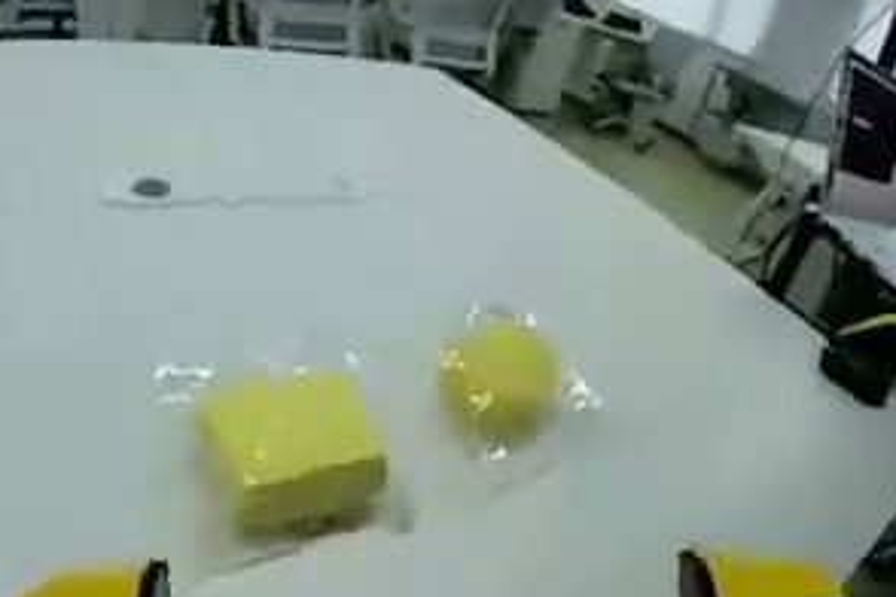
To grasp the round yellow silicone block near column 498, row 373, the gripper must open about 3 in.
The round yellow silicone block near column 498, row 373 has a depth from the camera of 16 in.
